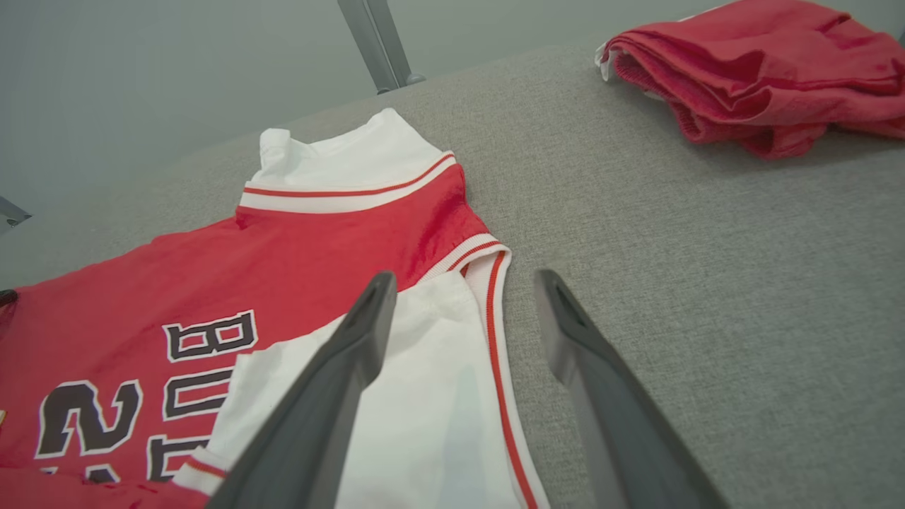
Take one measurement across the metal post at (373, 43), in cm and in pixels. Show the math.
True size: about 6.9 cm
Edges: (359, 50), (397, 32)
Apparent size = sqrt((397 - 359)^2 + (50 - 32)^2) = 42 px
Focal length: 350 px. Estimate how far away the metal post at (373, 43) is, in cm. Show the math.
Depth = focal length * true size / apparent size = 350 * 6.9 / 42 = 57.5 cm
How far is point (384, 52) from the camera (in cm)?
56.9
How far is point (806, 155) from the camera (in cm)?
18.4
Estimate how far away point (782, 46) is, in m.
0.175
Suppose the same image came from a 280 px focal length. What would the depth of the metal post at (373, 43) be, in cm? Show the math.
Depth = focal length * true size / apparent size = 280 * 6.9 / 42 = 46.0 cm
